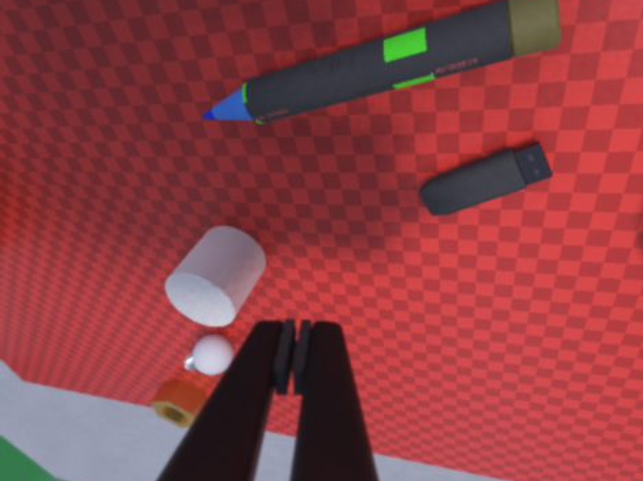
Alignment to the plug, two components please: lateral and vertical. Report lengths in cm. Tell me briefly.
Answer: 5.9 centimeters right and 0.5 centimeters up.
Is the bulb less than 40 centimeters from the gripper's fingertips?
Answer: yep
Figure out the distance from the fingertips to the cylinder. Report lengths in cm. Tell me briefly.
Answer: About 12.3 centimeters from the cylinder.
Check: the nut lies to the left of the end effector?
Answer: yep
